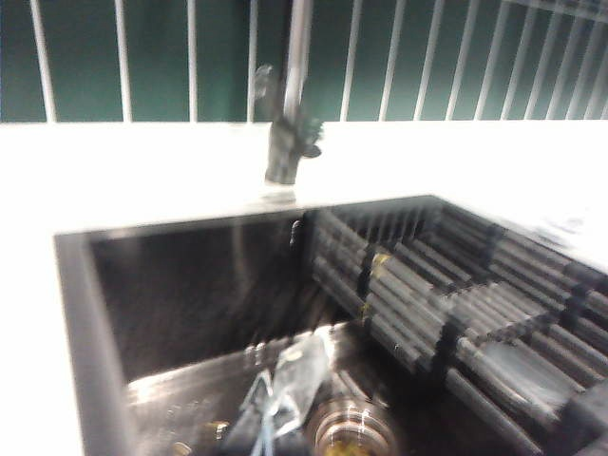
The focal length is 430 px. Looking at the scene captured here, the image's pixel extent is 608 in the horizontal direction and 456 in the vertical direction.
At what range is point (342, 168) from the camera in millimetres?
644

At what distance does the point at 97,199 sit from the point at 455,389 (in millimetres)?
384

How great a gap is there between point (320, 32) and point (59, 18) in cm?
30.9

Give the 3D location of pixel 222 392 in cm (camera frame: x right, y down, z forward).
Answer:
(-10.2, 18.7, 49.4)

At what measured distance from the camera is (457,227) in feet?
1.869

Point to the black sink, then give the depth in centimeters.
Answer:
(190, 285), 47.3 centimeters

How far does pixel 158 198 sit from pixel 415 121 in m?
0.465

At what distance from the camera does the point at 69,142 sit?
47.9 cm

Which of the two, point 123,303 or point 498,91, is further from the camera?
point 498,91

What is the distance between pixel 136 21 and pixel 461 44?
51.1 centimetres

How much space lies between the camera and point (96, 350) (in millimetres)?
249

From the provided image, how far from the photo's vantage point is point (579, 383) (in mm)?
390

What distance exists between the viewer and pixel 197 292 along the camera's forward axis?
481 millimetres

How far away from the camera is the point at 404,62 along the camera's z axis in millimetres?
675

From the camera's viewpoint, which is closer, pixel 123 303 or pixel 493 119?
pixel 123 303

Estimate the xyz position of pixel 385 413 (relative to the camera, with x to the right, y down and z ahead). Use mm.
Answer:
(83, 210, 493)

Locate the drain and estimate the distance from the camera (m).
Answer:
(347, 429), 0.474 m

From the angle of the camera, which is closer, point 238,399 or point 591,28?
point 238,399

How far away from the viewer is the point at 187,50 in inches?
19.92
